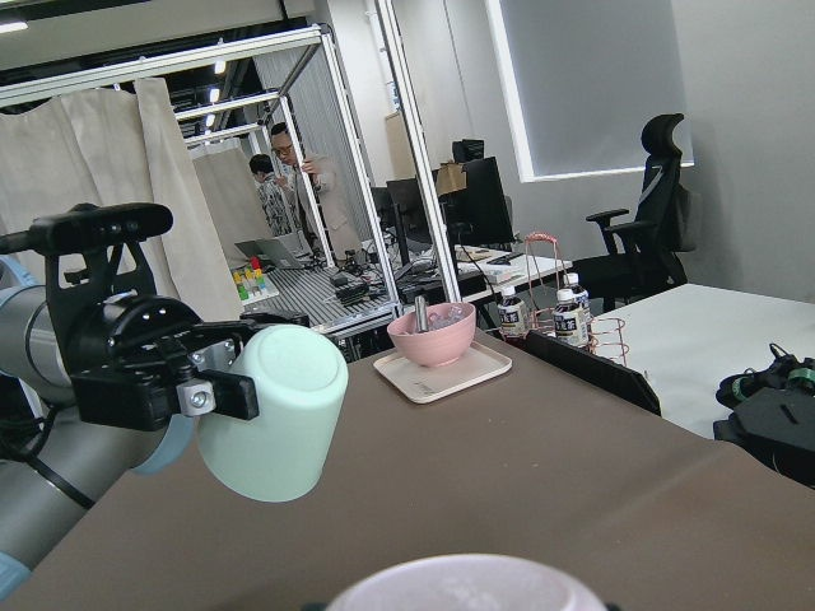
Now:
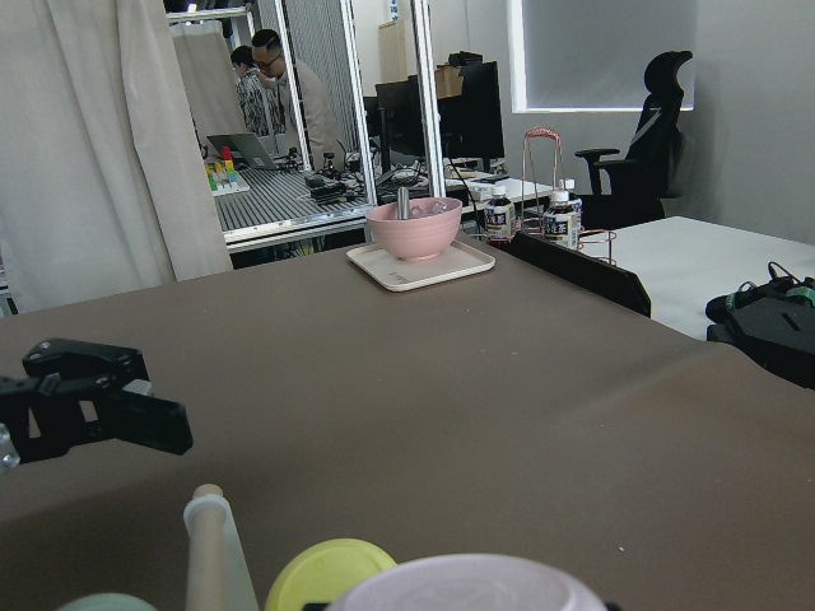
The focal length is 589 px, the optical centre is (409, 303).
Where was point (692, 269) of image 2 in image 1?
[704, 344]
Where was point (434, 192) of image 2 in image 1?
[449, 294]
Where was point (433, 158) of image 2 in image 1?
[443, 261]
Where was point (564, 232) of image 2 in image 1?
[573, 328]
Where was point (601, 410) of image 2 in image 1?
[617, 525]
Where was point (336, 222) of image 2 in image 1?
[363, 321]
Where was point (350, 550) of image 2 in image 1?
out of view
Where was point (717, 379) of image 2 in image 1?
[723, 483]
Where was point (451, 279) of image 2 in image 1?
[472, 385]
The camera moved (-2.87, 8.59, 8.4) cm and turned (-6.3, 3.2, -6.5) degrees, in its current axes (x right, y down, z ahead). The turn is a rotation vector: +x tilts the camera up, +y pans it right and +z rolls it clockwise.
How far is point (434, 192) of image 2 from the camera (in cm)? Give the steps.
Same point in image 1: (449, 294)
Lens distortion: small
With the camera's turn undone = (449, 294) rotated by (6.3, -3.2, 6.5) degrees = (421, 232)
Shift in y = 232 - 192 = 40 px
Pixels from centre = 232 - 303 = -71 px
Depth = (focal length * move down - pixels from centre * move ahead) / shift = (589 * 8.59 - (-71) * 8.4) / 40 = (5059.51 - (-596.4)) / 40 = 5655.91 / 40 = 141.4 cm
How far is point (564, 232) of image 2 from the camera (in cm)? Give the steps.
Same point in image 1: (573, 328)
Lens distortion: small
With the camera's turn undone = (573, 328) rotated by (6.3, -3.2, 6.5) degrees = (538, 280)
Shift in y = 280 - 232 = 48 px
Pixels from centre = 280 - 303 = -23 px
Depth = (focal length * move down - pixels from centre * move ahead) / shift = (589 * 8.59 - (-23) * 8.4) / 48 = (5059.51 - (-193.2)) / 48 = 5252.71 / 48 = 109.4 cm
